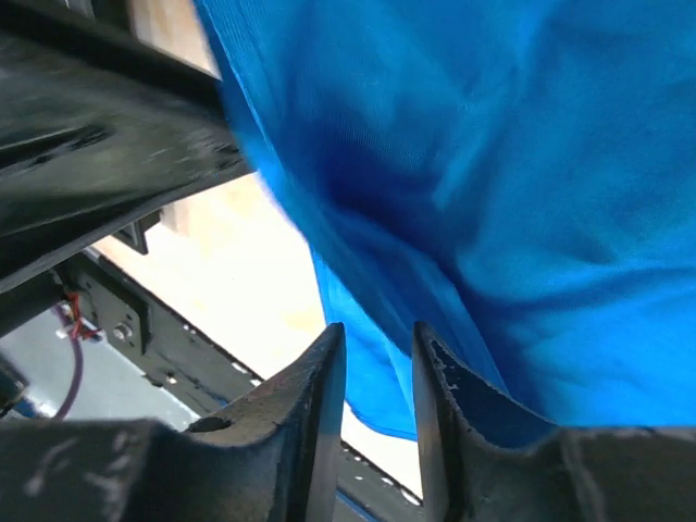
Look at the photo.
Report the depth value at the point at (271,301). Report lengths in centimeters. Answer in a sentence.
The depth is 26.1 centimeters.

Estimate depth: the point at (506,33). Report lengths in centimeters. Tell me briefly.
Somewhere near 11.9 centimeters.

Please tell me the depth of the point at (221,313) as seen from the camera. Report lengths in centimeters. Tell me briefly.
Maybe 30.0 centimeters.

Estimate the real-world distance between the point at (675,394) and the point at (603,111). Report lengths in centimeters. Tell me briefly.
Around 10.1 centimeters.

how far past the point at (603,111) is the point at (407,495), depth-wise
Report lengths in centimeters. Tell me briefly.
Close to 18.7 centimeters.

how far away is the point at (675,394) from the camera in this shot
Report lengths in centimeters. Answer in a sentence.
The point at (675,394) sits about 14.9 centimeters away.

